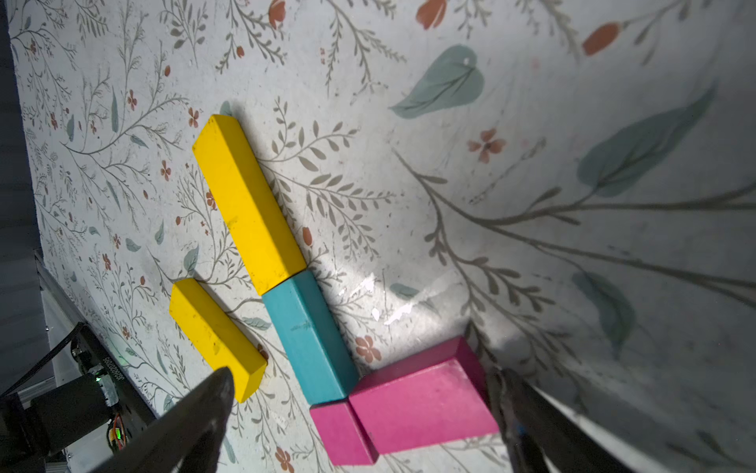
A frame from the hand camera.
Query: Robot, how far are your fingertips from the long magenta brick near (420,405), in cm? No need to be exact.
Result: 3 cm.
